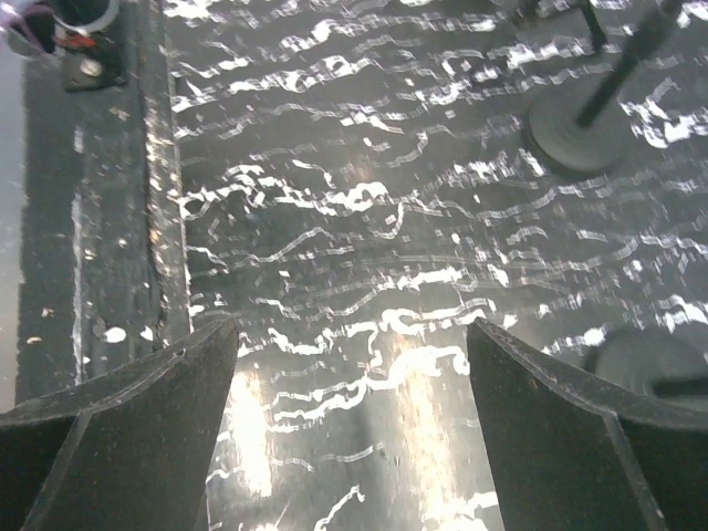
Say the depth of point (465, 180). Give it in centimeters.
44 cm.
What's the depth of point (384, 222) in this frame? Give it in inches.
17 in, roughly.
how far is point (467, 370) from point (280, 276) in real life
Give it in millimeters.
Approximately 188 mm.
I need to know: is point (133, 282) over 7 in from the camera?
Yes.
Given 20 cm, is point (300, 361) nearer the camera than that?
No.
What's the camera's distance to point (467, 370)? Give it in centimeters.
38 cm, roughly.
